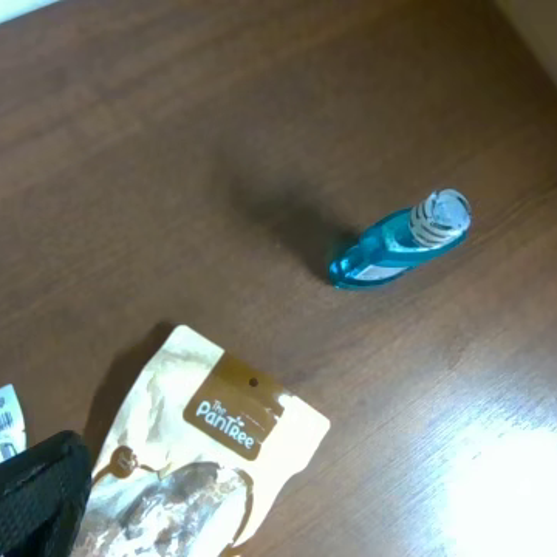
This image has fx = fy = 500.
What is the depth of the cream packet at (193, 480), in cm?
39.0
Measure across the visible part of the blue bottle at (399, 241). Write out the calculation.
Actual size: about 4.3 cm
Endpoints: (386, 217), (413, 267)
Apparent size = sqrt((413 - 386)^2 + (267 - 217)^2) = 57 px
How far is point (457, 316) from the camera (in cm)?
49.4
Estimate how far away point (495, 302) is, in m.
0.507
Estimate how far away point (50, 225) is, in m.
0.426
